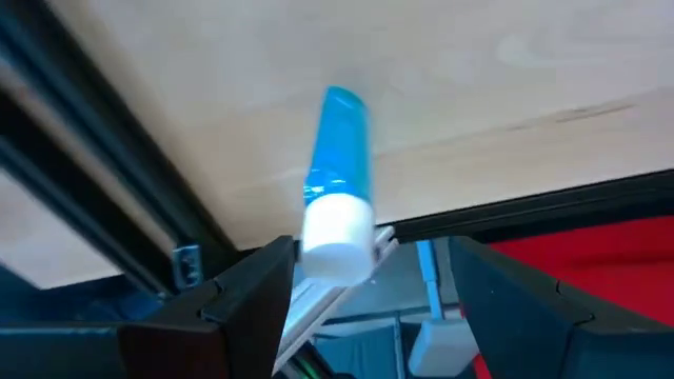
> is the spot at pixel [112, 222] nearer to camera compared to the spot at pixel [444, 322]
Yep.
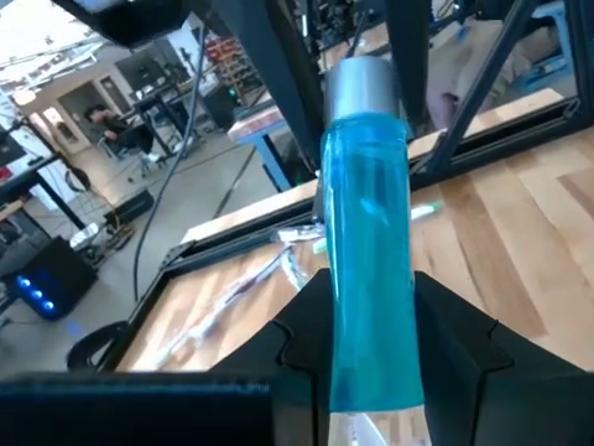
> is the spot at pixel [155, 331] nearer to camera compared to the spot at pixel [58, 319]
Yep.
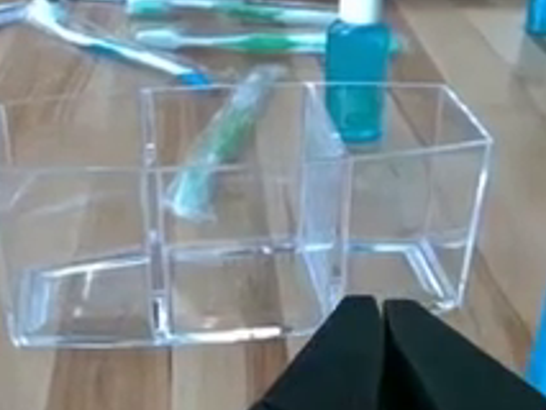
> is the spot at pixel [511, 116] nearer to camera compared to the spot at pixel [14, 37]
Yep.
